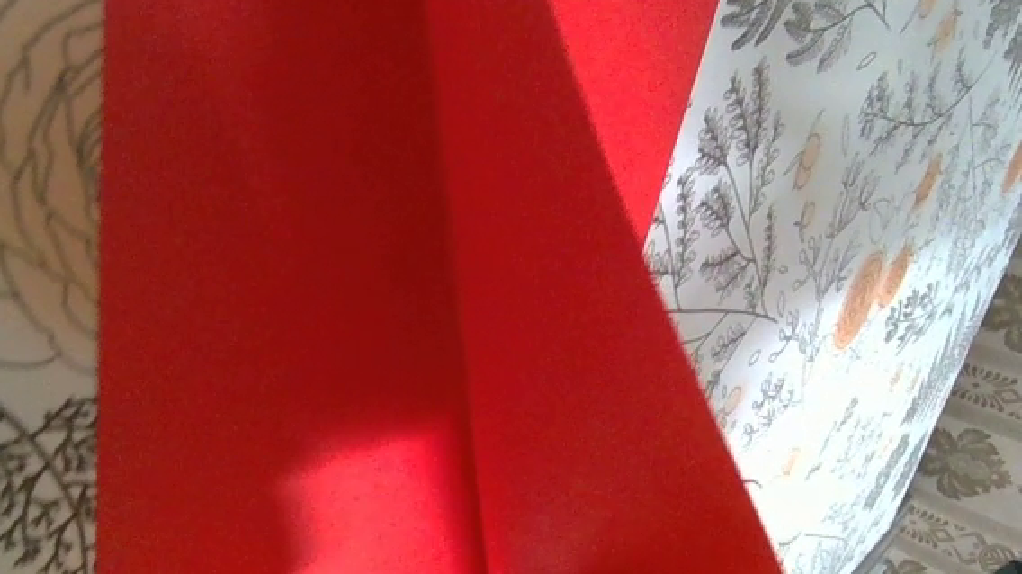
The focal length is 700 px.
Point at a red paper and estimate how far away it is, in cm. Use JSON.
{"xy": [400, 378], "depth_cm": 10.1}
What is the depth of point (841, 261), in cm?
22.6
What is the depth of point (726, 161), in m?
0.146
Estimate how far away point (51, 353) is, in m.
0.066
